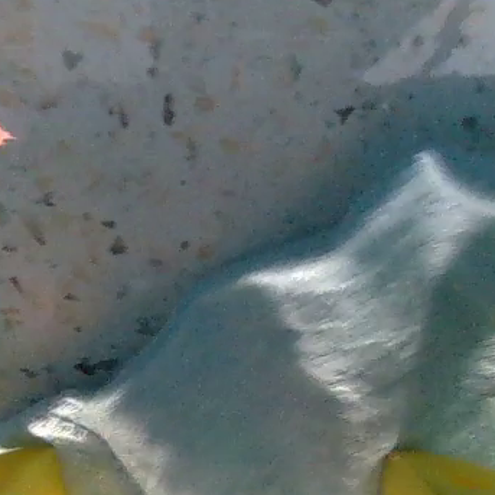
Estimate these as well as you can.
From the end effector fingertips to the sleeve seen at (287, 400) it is 22 mm.
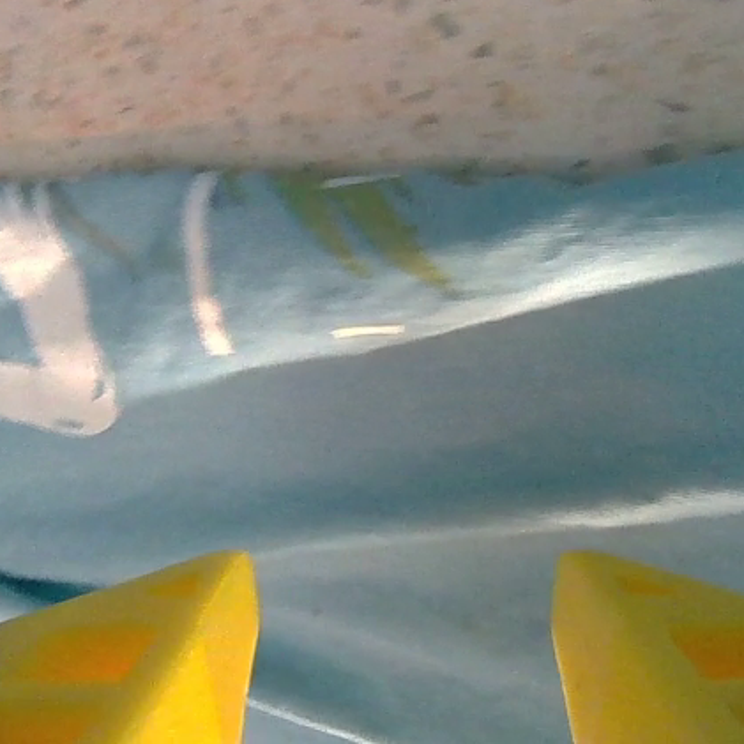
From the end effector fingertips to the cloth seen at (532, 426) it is 45 mm.
